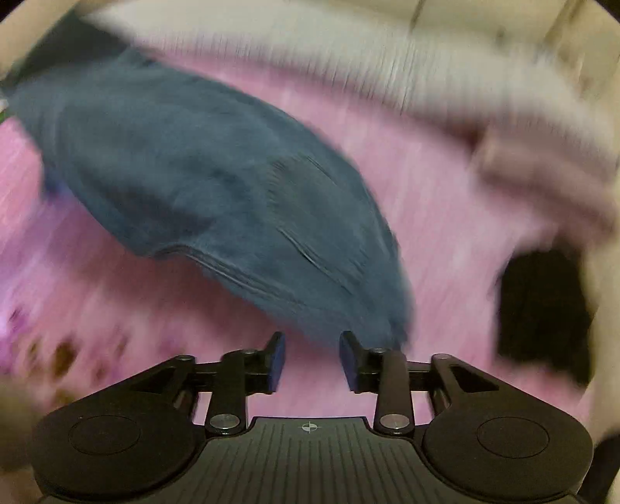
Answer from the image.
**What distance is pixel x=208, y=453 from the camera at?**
About 0.046 m

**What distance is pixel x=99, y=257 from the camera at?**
About 0.338 m

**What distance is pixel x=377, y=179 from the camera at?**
About 0.517 m

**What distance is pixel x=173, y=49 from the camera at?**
About 0.599 m

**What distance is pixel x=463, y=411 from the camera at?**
About 0.056 m

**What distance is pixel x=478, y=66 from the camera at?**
About 0.537 m

